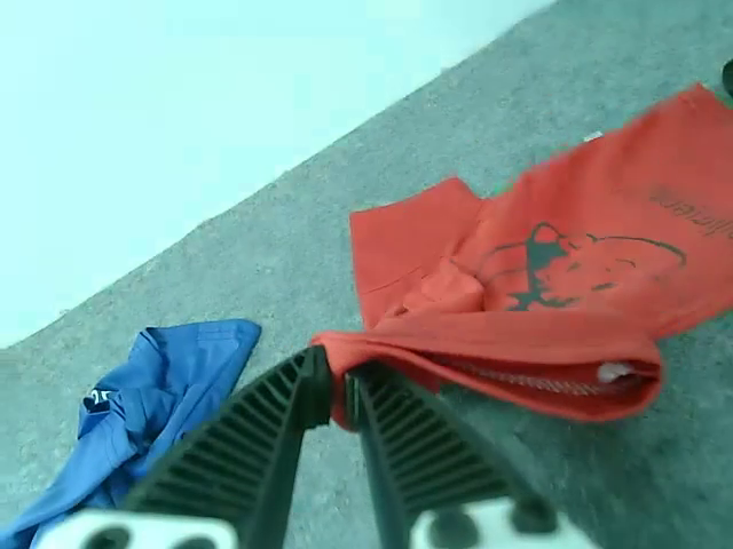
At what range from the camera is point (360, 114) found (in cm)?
56.4

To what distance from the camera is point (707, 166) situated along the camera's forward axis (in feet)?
1.120

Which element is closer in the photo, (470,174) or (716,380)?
(716,380)

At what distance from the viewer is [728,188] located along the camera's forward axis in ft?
1.069

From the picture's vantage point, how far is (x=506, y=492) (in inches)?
3.21

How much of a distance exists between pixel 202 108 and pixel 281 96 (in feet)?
0.256

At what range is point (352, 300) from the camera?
1.403 feet

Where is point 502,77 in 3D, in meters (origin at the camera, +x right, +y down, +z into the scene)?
(0.140, -0.202, 0.526)

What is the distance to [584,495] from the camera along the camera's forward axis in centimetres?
27.9

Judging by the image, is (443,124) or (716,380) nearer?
(716,380)

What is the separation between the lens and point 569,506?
278mm

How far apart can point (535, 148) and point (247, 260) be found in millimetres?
288

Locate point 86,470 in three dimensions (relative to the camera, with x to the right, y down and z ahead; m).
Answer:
(-0.198, 0.139, 0.370)

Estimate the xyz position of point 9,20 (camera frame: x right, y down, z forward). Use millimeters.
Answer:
(-281, -204, 406)

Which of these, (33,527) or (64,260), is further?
(64,260)

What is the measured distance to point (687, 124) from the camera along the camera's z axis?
0.369m

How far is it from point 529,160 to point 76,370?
473mm

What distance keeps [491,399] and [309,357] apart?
0.234 metres

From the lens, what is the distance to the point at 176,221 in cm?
56.4

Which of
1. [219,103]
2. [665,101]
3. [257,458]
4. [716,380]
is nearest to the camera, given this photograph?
[257,458]

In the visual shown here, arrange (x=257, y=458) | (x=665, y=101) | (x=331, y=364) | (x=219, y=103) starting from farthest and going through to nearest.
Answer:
(x=219, y=103) > (x=665, y=101) > (x=331, y=364) > (x=257, y=458)

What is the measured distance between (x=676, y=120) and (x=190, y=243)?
46.8cm

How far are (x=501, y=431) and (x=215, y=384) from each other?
0.727 feet
